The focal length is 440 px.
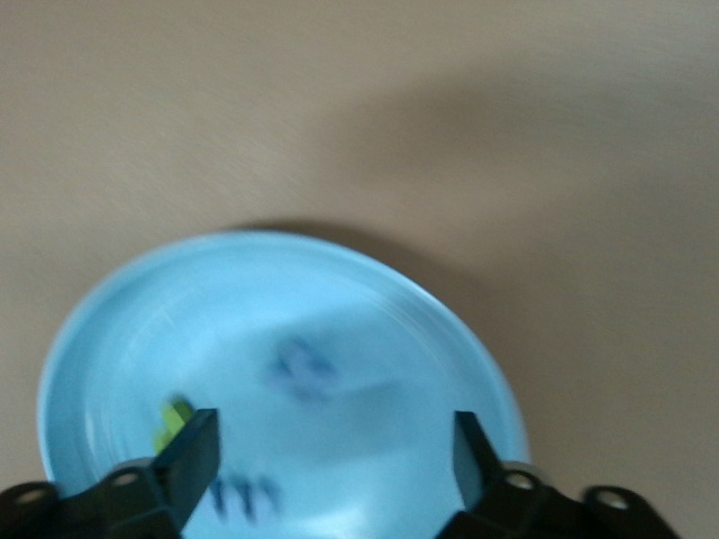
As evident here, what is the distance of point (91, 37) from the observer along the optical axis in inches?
6.58

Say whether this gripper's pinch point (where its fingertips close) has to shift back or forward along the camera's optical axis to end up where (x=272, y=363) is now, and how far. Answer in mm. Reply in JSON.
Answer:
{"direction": "forward", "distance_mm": 28}

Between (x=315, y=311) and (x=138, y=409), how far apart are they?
3.86 inches

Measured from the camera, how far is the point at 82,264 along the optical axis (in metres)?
0.192

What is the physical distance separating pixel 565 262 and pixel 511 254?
22 mm

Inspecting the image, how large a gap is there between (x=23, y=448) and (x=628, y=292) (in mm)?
297

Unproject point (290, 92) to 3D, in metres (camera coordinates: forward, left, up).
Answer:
(0.167, 0.028, 0.070)

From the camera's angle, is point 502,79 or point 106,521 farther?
point 502,79

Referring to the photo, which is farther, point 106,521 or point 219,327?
point 219,327

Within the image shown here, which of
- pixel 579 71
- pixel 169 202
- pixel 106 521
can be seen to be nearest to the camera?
pixel 106 521

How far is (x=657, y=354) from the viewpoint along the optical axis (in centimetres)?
18.4

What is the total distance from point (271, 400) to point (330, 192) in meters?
0.097

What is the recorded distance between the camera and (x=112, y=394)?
197mm

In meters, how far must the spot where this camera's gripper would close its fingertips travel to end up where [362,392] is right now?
0.032

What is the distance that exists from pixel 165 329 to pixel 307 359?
0.208ft

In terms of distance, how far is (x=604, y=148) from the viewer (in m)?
0.164

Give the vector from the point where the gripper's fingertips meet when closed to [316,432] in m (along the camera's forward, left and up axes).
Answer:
(0.036, 0.011, -0.011)

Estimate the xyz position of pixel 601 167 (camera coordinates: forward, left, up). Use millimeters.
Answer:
(166, -92, 41)

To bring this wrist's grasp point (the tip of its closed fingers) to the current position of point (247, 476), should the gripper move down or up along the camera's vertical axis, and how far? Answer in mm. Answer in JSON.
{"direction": "down", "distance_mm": 35}

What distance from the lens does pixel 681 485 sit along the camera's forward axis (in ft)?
0.656

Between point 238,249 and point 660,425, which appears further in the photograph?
point 660,425

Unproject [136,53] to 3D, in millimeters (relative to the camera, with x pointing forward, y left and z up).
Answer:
(168, 88, 86)

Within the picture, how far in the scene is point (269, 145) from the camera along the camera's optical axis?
173 millimetres

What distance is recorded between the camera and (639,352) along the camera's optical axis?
184 millimetres

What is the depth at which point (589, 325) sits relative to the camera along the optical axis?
0.183 m

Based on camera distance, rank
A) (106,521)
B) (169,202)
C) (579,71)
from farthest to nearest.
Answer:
(169,202), (579,71), (106,521)
